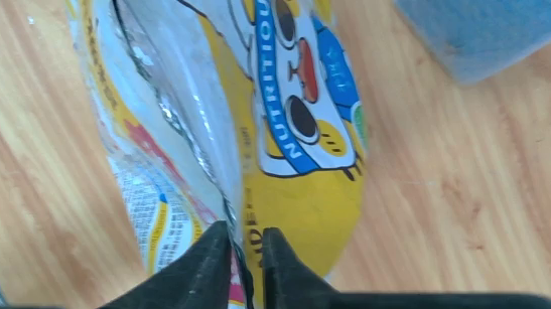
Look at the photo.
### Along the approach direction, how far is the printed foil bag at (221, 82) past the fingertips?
about 3.1 cm

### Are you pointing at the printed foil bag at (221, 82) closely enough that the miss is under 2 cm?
no

